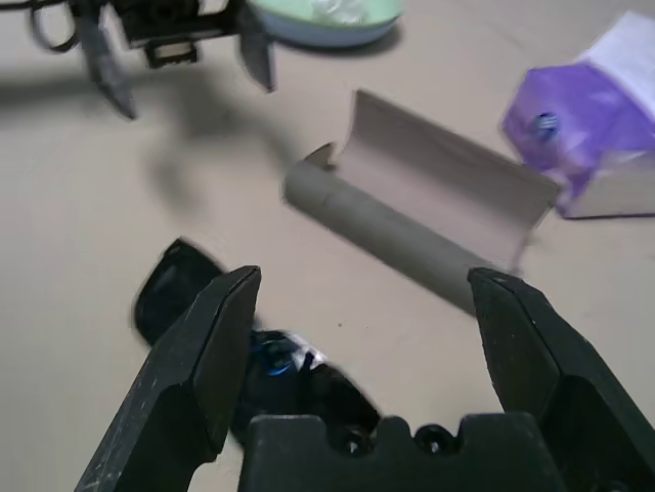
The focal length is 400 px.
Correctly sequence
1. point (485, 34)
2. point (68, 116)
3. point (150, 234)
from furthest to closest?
point (485, 34), point (68, 116), point (150, 234)

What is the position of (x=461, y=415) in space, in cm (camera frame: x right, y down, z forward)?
(6.8, 8.5, 19.8)

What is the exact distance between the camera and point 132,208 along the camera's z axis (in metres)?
0.250

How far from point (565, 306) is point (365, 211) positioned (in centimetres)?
13.9

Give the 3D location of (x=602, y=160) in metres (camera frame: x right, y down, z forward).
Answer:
(0.190, -0.057, 0.273)

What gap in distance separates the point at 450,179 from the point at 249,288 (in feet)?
0.719

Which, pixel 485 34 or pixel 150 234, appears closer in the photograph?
pixel 150 234

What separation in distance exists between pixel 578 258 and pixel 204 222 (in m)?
0.256

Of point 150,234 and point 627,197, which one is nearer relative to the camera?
point 150,234

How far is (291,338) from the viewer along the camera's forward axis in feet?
0.644

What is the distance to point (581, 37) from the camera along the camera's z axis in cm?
57.6

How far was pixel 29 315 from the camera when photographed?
0.643 ft

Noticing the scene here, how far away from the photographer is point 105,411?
17.4 centimetres

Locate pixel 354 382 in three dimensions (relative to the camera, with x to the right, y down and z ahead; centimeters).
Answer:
(1.5, 6.9, 20.1)

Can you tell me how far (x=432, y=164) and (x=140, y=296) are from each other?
0.211 metres

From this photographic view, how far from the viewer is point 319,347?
210 mm

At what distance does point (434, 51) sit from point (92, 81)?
36.2 cm

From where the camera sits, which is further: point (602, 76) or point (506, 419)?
point (602, 76)

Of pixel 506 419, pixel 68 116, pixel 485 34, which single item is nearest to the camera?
pixel 506 419

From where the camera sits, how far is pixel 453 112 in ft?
1.270

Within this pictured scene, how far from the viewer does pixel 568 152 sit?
0.293 meters

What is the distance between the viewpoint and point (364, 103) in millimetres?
291

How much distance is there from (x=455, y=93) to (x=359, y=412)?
0.348 m
